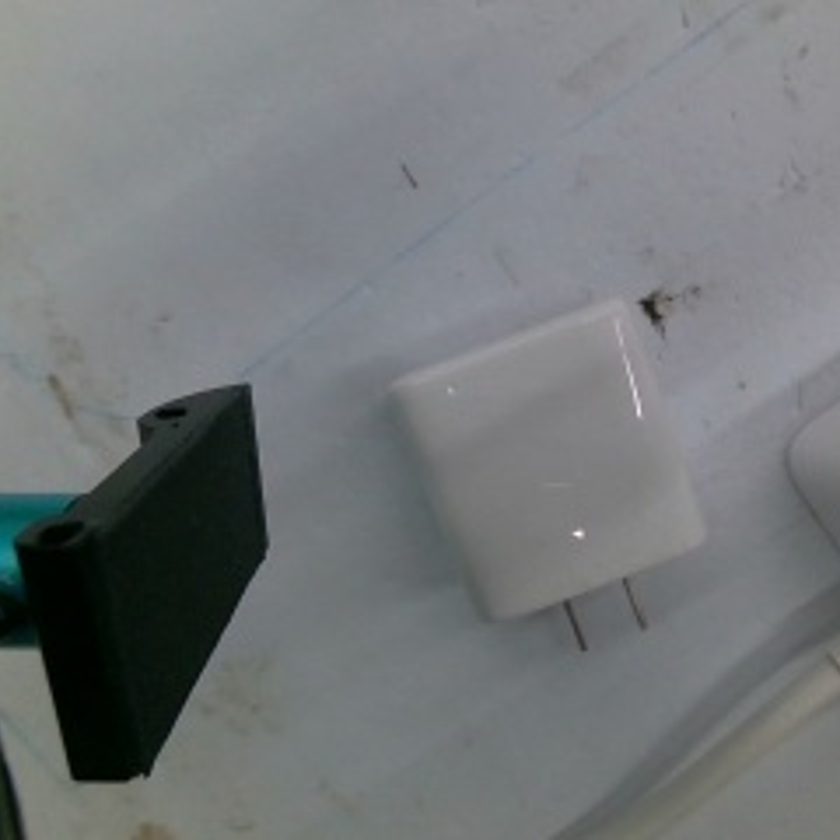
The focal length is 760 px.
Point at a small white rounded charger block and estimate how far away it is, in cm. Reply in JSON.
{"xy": [533, 418], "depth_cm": 13.6}
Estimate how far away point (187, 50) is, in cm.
15.5
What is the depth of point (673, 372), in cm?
16.4
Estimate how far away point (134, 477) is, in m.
0.078
